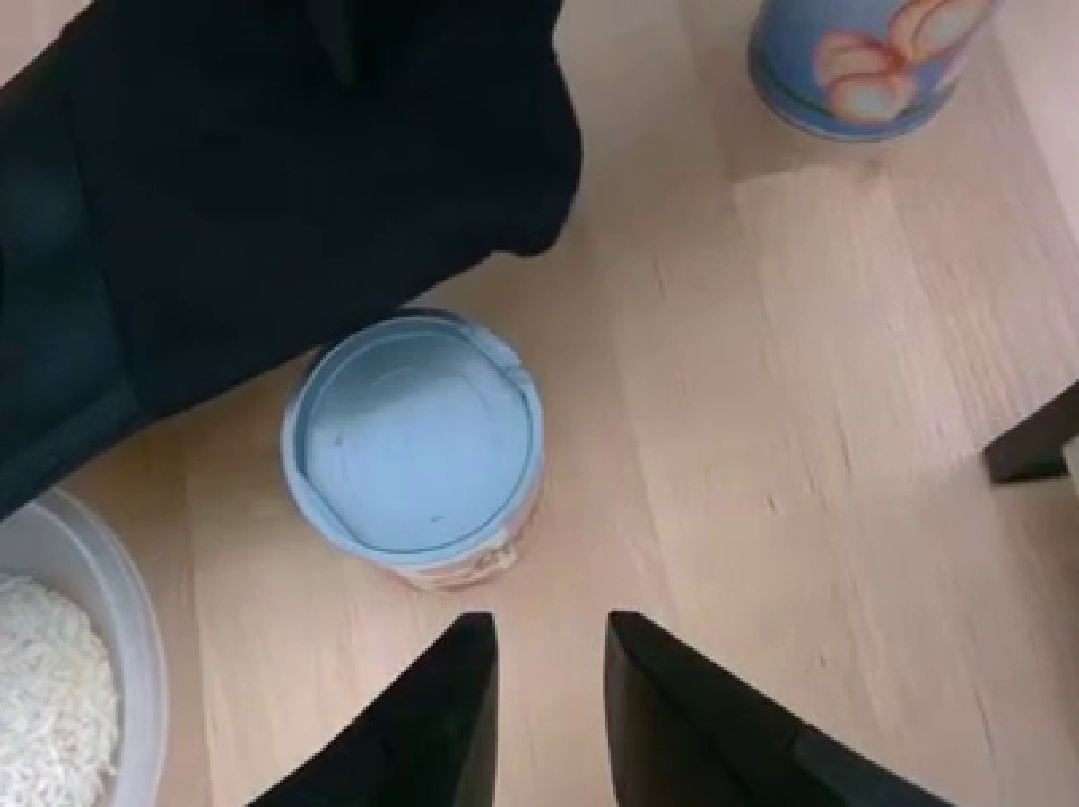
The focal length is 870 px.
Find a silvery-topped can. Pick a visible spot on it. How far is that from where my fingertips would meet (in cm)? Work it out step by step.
Where the fingertips would meet: at (545, 646), depth: about 11.0 cm
Silvery-topped can: at (854, 57), depth: about 24.6 cm
Ahead = object depth - fingertip depth = 24.6 - 11.0 = 13.6 cm
Right of the fingertips: about 10.1 cm
Down from the fingertips: about -14.3 cm
Straight-line distance = sqrt(ahead^2 + right^2 + down^2) = sqrt(13.6^2 + 10.1^2 + (-14.3)^2) = 22.2 cm
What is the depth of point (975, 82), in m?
0.277
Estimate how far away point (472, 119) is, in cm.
19.8
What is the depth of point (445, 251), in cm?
19.4
